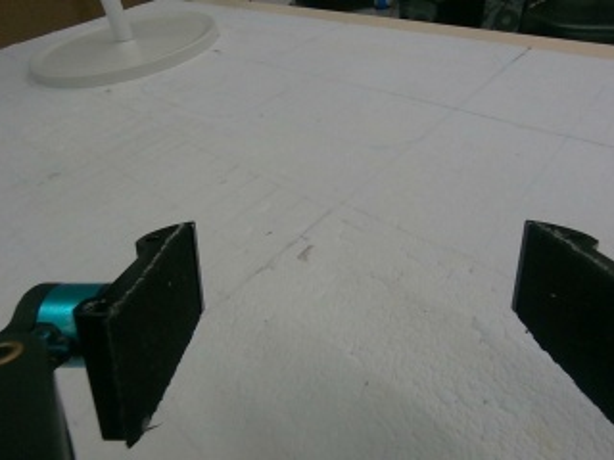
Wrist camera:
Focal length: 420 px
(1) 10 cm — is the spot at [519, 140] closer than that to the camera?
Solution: No
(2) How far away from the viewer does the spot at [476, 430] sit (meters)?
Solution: Its depth is about 0.128 m.
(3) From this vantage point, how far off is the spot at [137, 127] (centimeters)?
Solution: Looks like 32.8 cm.
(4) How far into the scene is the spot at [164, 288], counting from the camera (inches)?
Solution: Approximately 3.4 in.
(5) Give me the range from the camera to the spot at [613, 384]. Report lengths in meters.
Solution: About 0.071 m.
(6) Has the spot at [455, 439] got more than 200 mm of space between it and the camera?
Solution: No
